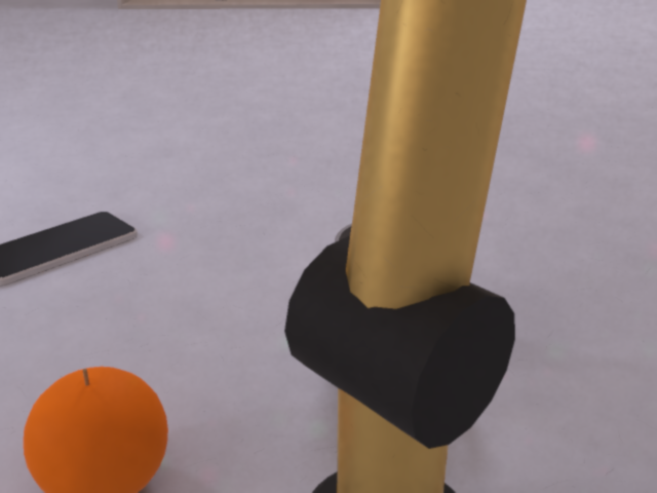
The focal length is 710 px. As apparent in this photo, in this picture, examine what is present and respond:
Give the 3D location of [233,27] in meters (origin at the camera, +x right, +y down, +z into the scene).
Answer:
(-0.240, -0.553, 1.781)

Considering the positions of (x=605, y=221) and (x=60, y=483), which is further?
(x=605, y=221)

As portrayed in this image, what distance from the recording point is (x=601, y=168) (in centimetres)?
90.0

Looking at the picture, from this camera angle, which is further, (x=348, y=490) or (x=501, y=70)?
(x=348, y=490)

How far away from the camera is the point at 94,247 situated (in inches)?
27.40

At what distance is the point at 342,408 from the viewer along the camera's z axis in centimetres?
32.0

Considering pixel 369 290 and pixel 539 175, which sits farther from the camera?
pixel 539 175

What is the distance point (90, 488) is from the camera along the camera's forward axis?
14.91 inches

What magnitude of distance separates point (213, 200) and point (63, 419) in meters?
0.460

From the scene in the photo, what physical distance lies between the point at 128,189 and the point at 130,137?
0.662 feet

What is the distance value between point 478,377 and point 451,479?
165 millimetres

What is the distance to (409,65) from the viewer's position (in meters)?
0.251

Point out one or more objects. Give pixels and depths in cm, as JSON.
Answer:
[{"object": "phone", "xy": [51, 248], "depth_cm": 69.1}]

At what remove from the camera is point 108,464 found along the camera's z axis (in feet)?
1.239

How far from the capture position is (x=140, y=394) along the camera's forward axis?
15.87 inches

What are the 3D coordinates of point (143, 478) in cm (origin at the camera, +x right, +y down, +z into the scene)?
(-10.5, 13.1, 39.7)

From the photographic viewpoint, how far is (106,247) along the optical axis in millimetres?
705

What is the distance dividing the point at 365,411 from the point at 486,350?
0.057 metres
